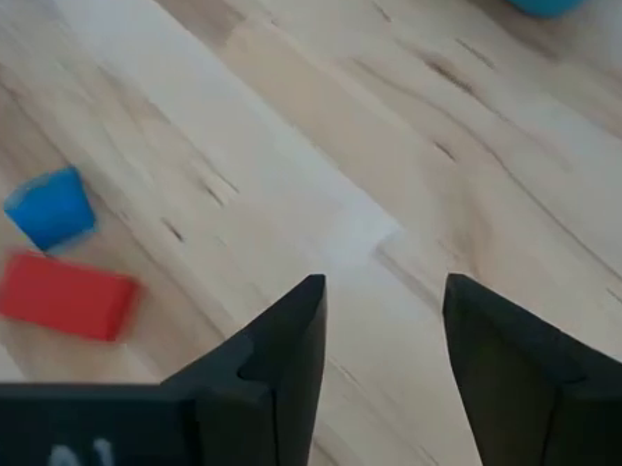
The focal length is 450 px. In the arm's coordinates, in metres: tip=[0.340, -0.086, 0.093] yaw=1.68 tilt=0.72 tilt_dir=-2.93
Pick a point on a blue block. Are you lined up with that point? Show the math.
Blue block: pixel (49, 207)
Where the gripper would land if it went straight down: (389, 339)
Gap right in the picture ≈ -0.164 m
Gap up in the picture ≈ 0.062 m
Picture right, in the arm's axes = (cos(yaw), sin(yaw)) = (cos(1.68), sin(1.68)) = (-0.109, 0.994)
Picture up, in the arm's axes = (-sin(yaw), cos(yaw)) = (-0.994, -0.109)
Move = gap right * picture right + gap up * picture up = -0.164 * (-0.109, 0.994) + 0.062 * (-0.994, -0.109) = (-0.044, -0.170) m
New position = tip + move = (0.340, -0.086) + (-0.044, -0.170) = (0.296, -0.256) m
Length of the move = sqrt((-0.044)^2 + (-0.170)^2) = 0.176 m
Lined up (within 0.02 m)? 0.176 >= 0.02, so no
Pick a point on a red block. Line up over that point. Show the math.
Red block: pixel (64, 296)
Where the gripper would land if it went straight down: (389, 339)
Gap right in the picture ≈ -0.148 m
Gap up in the picture ≈ 0.018 m
Picture right, in the arm's axes = (cos(yaw), sin(yaw)) = (cos(1.68), sin(1.68)) = (-0.109, 0.994)
Picture up, in the arm's axes = (-sin(yaw), cos(yaw)) = (-0.994, -0.109)
Move = gap right * picture right + gap up * picture up = -0.148 * (-0.109, 0.994) + 0.018 * (-0.994, -0.109) = (-0.002, -0.149) m
New position = tip + move = (0.340, -0.086) + (-0.002, -0.149) = (0.338, -0.235) m
Length of the move = sqrt((-0.002)^2 + (-0.149)^2) = 0.149 m
Lined up to begin with (within 0.02 m)? 0.149 >= 0.02, so no
